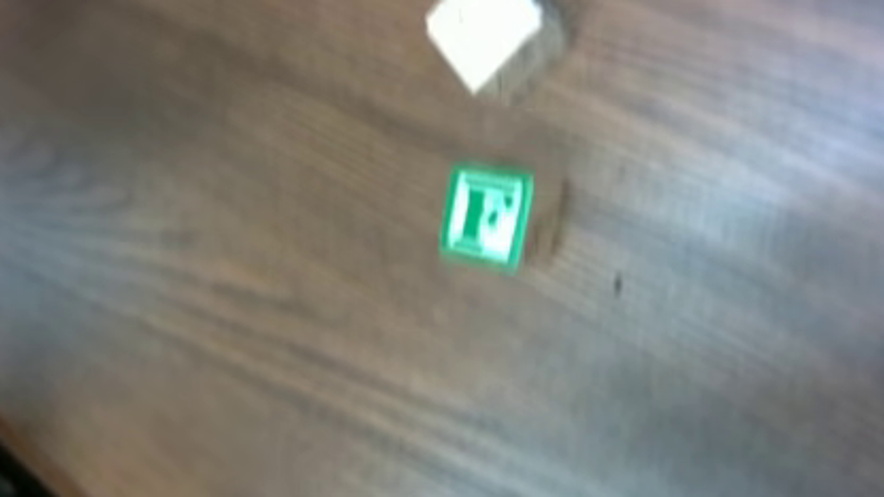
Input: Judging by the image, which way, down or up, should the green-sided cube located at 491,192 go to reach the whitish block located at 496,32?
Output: up
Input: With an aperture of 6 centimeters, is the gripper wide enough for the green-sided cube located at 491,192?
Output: yes
